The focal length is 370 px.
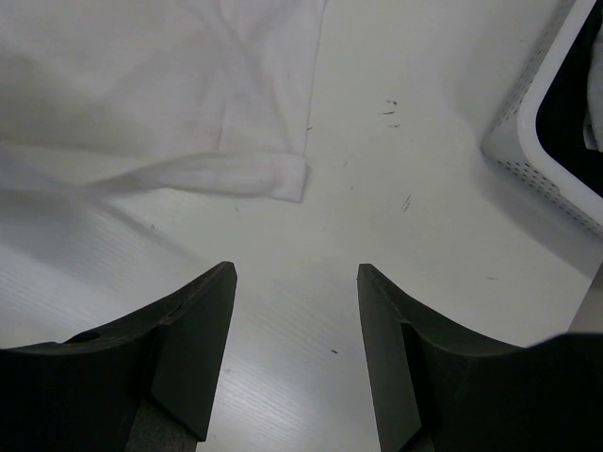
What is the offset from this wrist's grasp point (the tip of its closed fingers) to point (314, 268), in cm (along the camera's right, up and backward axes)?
(1.0, -2.3, -19.1)

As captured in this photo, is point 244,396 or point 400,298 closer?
point 400,298

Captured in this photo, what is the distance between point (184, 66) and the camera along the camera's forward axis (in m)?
0.315

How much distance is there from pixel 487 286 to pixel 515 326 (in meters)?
0.055

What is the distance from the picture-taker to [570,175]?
0.270 meters

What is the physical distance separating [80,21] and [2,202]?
0.159 metres

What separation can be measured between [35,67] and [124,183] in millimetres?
112

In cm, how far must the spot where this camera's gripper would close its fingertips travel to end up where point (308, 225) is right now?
19.0

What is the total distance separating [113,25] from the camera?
0.303 metres

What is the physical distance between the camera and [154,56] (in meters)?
0.310

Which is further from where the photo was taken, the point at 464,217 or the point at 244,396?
the point at 464,217

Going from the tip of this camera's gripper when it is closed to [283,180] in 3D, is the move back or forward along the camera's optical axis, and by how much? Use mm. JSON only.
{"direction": "forward", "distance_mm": 184}

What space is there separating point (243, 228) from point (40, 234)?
16.3 cm

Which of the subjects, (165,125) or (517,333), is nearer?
(165,125)

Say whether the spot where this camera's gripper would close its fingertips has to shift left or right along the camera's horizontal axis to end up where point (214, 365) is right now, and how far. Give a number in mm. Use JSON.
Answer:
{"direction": "left", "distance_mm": 25}

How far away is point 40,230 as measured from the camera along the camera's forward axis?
296 mm

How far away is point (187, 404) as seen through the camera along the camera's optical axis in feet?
0.307

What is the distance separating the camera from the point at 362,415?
351mm

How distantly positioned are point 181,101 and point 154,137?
0.128 ft

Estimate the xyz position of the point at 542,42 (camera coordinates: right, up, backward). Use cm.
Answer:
(22.5, 17.5, -35.4)

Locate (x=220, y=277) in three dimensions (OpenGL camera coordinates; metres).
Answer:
(-0.030, -0.018, -0.124)

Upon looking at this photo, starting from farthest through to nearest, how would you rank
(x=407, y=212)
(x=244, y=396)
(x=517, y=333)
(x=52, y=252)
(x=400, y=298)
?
(x=517, y=333)
(x=407, y=212)
(x=244, y=396)
(x=52, y=252)
(x=400, y=298)

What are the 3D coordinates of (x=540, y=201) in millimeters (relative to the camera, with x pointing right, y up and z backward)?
(242, 22, -384)

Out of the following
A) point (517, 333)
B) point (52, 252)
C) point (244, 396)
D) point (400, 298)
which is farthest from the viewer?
point (517, 333)

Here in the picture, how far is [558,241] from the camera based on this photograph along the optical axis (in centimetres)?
39.0

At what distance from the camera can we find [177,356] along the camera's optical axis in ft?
0.285

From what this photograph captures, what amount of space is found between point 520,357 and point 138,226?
31.8 cm
